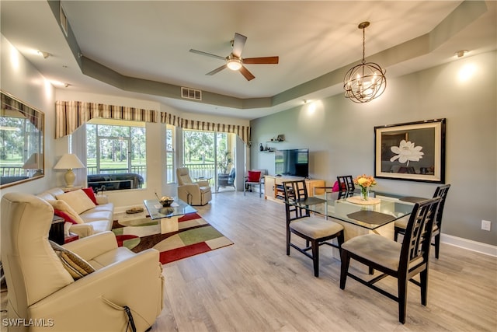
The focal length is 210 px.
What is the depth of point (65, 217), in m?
2.32
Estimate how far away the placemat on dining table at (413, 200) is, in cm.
273.3
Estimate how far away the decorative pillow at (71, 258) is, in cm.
121.6
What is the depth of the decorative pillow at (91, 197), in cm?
359.2
